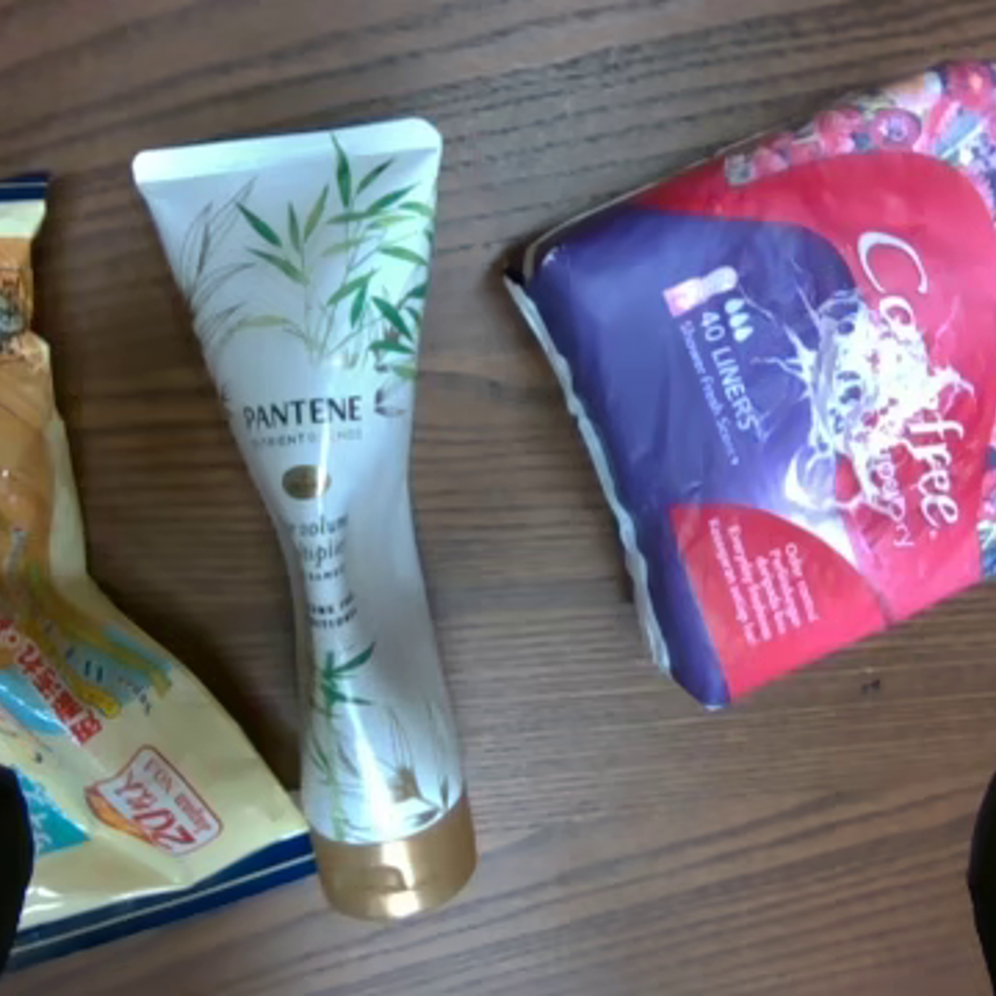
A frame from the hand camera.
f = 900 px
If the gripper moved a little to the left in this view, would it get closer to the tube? Yes
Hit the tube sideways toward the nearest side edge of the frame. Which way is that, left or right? Left
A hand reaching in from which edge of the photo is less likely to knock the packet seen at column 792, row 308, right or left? Left
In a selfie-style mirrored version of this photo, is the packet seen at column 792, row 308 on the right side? No
